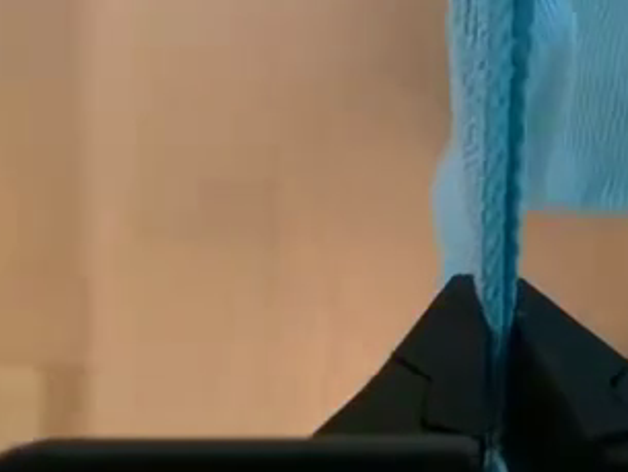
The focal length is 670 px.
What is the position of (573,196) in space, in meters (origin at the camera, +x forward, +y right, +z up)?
(0.175, 0.072, 0.011)

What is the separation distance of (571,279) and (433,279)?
0.040 meters

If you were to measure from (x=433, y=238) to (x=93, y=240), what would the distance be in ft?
0.305

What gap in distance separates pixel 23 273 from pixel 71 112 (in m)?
0.047

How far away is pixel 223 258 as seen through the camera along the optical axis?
19.3 cm

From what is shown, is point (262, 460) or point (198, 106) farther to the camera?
point (198, 106)

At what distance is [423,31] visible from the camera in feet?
0.563

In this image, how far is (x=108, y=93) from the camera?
18.5 centimetres

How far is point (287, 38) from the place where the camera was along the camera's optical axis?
17.6 centimetres

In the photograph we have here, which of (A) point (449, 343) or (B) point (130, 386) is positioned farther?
(B) point (130, 386)

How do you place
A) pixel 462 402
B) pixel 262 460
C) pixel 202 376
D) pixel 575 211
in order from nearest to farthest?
pixel 262 460 → pixel 462 402 → pixel 575 211 → pixel 202 376

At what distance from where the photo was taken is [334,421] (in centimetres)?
6.3

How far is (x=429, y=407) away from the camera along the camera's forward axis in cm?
6.3

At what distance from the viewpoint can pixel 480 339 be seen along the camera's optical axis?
0.252 feet

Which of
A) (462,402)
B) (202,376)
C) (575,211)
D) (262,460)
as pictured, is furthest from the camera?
(202,376)

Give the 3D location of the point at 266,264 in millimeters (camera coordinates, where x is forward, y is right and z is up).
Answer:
(192, -12, -8)

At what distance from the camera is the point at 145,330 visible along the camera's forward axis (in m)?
0.200

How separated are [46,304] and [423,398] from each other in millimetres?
160

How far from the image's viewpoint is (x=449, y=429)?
59 millimetres

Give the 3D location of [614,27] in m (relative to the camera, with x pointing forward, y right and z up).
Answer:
(0.163, 0.080, 0.055)

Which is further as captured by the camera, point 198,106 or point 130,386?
point 130,386

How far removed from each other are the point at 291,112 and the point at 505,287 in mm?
104

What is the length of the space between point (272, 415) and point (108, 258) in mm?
64
